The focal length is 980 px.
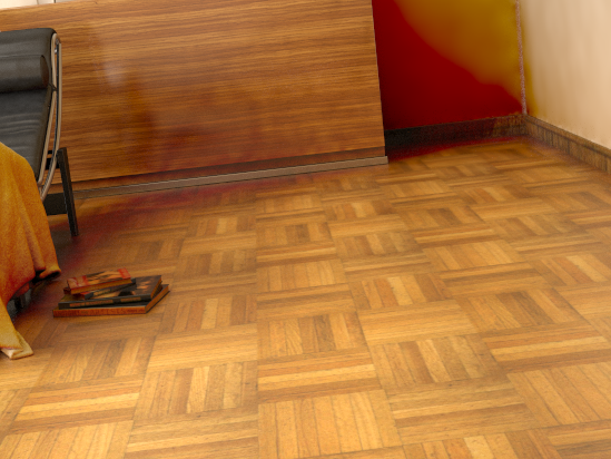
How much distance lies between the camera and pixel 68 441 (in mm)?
1990

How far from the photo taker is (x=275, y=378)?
86.4 inches

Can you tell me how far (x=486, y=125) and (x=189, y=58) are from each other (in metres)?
1.59

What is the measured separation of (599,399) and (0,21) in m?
3.34

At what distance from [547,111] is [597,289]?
2242 millimetres

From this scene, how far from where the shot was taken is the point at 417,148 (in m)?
4.90

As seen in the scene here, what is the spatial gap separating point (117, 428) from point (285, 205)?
1.99m

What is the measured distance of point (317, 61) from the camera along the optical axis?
4.45 metres

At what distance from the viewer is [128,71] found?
14.5ft

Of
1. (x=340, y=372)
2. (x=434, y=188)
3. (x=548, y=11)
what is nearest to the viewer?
(x=340, y=372)

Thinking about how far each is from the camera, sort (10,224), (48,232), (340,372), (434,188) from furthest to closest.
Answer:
(434,188) → (48,232) → (10,224) → (340,372)

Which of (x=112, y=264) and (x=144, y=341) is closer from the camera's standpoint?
(x=144, y=341)

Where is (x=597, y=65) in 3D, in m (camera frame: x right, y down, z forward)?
(1.16, -0.65, 3.86)

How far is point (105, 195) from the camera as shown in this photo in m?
4.56

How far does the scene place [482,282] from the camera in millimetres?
2695

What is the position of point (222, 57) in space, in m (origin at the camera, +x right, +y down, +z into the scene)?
(-0.38, -0.78, 4.43)

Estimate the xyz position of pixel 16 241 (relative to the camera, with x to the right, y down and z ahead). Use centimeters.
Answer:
(-84, 3, 285)

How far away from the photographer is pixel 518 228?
3199 millimetres

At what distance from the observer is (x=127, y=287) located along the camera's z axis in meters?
2.87

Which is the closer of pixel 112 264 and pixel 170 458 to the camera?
pixel 170 458

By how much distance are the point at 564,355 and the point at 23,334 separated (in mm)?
1428

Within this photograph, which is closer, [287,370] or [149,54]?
[287,370]

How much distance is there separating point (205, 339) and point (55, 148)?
1.54 m
